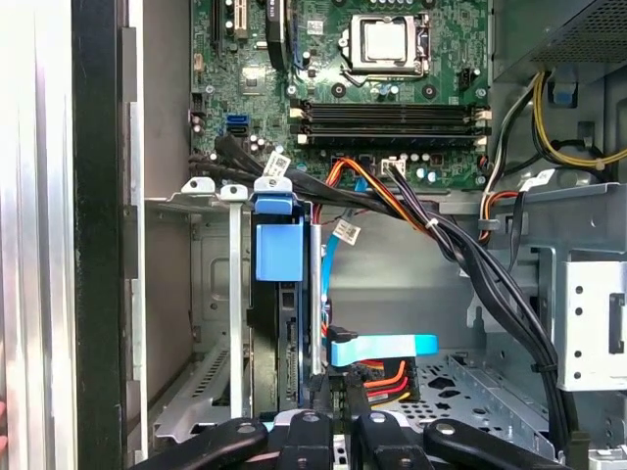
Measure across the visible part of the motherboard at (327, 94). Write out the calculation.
Physical size ≈ 24.1 cm
Edge pixels: (192, 94), (487, 94)
Apparent size = 487 - 192 = 295 px
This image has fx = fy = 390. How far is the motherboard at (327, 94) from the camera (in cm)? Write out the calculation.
Distance = focal length · physical size / apparent size = 390 · 24.1 / 295 = 31.9 cm
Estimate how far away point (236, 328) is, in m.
0.182
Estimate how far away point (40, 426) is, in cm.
33.6
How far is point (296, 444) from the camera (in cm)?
9.6
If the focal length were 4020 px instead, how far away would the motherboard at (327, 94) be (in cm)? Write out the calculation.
Distance = focal length · physical size / apparent size = 4020 · 24.1 / 295 = 328.4 cm
